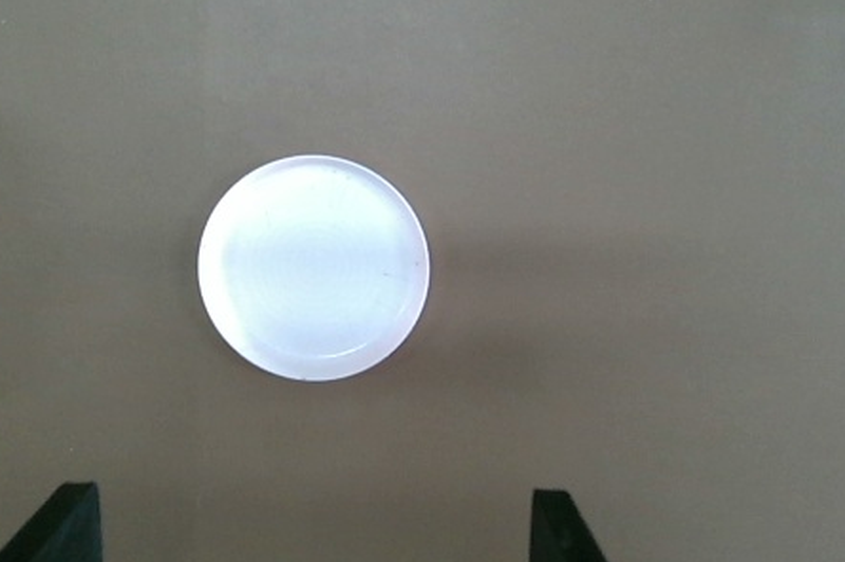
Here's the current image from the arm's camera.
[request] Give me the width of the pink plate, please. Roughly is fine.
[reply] 7 inches.
